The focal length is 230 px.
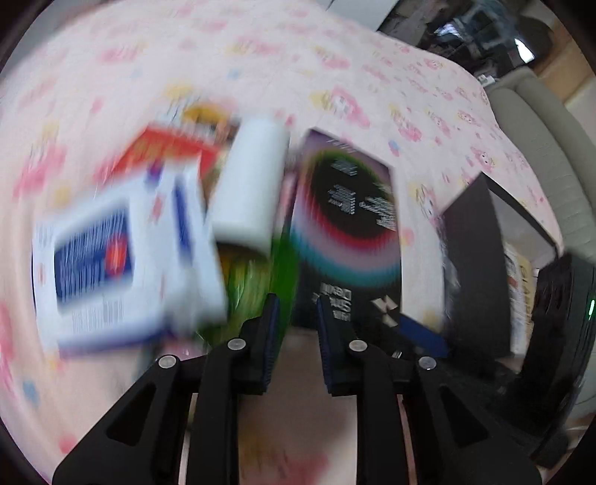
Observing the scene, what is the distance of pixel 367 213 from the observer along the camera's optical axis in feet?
0.59

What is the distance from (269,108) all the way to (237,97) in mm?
41

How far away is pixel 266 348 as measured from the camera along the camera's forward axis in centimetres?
7.9

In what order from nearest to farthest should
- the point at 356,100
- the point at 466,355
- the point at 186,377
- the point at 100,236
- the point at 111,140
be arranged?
the point at 186,377, the point at 100,236, the point at 111,140, the point at 466,355, the point at 356,100

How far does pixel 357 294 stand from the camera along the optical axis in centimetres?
14.9

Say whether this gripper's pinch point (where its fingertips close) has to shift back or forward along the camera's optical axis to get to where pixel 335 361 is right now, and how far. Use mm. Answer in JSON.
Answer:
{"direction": "back", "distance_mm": 57}

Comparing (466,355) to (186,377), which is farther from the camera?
(466,355)

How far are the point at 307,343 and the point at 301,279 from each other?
5.0 centimetres

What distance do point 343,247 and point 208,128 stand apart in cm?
15.6

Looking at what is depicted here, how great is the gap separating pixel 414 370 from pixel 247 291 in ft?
0.32

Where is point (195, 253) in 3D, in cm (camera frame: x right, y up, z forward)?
(-4.8, -0.5, 10.2)

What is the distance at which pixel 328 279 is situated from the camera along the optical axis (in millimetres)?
145

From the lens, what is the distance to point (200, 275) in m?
0.10

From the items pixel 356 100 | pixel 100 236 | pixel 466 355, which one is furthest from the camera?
pixel 356 100

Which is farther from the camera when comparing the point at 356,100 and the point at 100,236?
the point at 356,100

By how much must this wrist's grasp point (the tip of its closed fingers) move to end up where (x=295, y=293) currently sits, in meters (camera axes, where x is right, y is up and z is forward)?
(0.000, 0.005, 0.002)

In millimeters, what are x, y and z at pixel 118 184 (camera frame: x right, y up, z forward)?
(-106, 35, 104)

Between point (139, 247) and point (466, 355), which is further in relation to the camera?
point (466, 355)

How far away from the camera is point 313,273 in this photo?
0.14 m

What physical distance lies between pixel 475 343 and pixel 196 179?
0.27m

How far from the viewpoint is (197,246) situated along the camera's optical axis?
0.10 meters

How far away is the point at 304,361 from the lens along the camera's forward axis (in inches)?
5.74

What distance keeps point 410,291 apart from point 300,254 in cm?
13.1

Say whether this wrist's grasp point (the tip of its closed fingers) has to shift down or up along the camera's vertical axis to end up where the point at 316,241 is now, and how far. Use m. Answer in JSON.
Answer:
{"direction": "up", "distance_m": 0.036}

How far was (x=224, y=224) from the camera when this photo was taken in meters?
0.11

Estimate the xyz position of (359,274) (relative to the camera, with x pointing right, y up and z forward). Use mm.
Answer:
(44, -22, 156)

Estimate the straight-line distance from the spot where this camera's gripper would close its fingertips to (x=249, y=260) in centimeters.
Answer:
3.7
